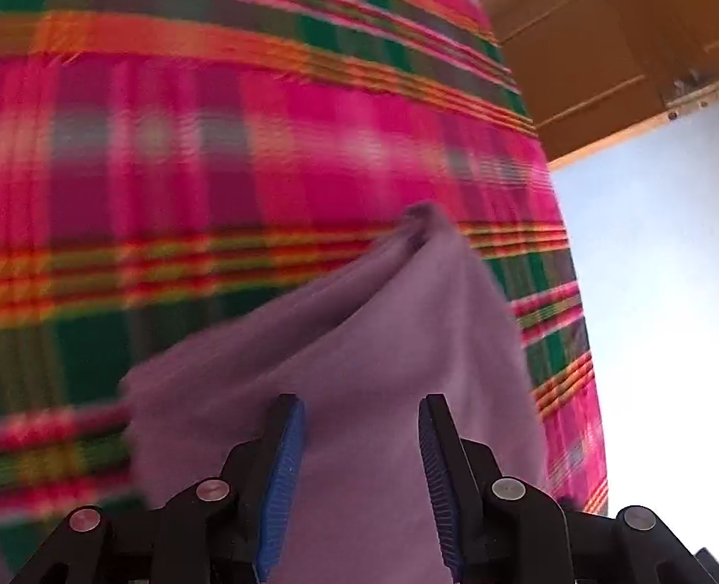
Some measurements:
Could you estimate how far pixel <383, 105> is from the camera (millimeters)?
Approximately 300 millimeters.

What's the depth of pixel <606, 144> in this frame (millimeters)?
Roughly 967 millimeters.

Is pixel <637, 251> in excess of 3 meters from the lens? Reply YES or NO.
NO.

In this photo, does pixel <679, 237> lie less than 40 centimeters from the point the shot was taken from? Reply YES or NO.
NO.

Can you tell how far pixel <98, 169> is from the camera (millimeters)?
Around 167 millimeters.

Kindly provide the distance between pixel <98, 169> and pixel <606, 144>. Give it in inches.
It comes to 45.7 inches.

